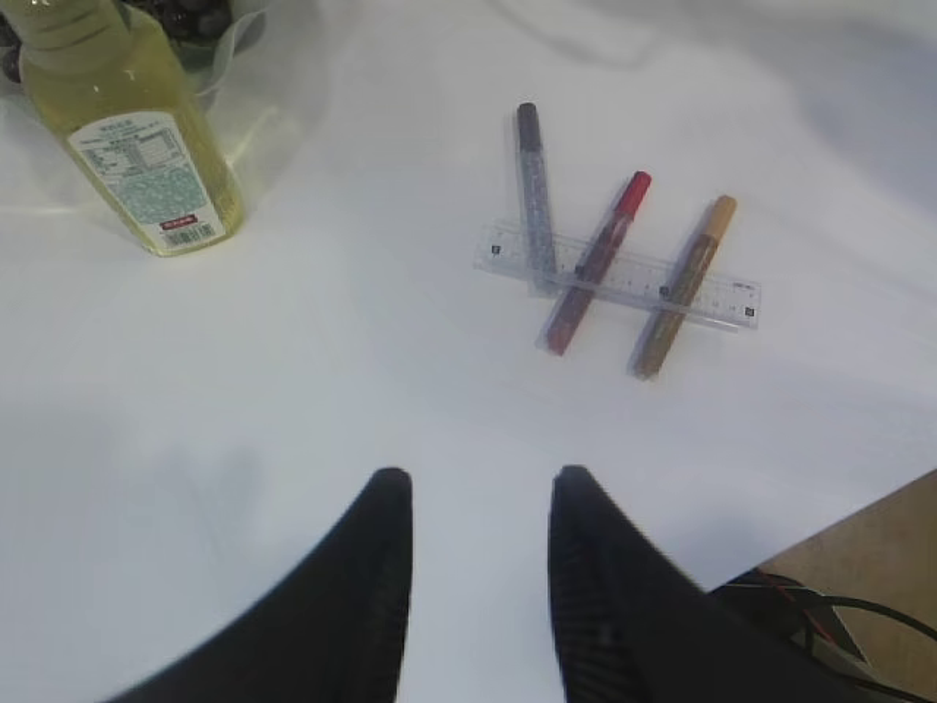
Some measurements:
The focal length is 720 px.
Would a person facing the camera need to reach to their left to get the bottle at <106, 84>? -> No
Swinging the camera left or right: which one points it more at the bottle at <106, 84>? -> Left
